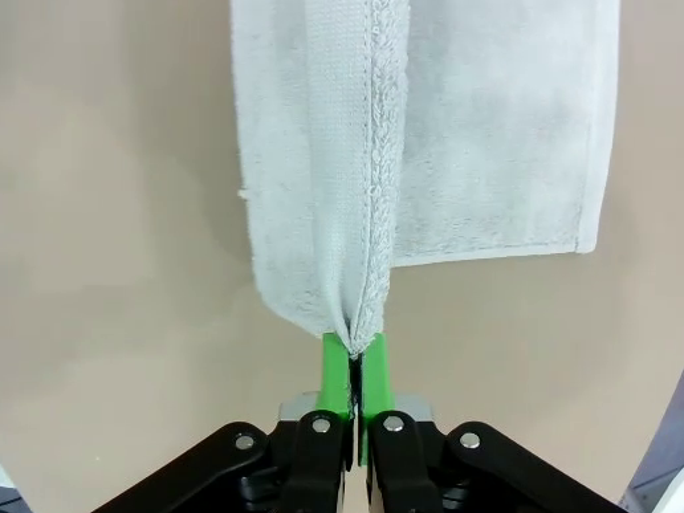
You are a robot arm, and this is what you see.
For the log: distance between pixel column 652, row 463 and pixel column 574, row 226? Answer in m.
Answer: 2.558 meters
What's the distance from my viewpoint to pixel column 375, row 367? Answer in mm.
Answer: 129 millimeters
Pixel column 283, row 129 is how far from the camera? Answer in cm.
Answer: 21.5 centimeters
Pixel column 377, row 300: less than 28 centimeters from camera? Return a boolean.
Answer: True
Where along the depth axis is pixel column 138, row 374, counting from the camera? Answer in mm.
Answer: 272 millimeters
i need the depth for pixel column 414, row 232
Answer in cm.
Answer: 25.3 centimeters
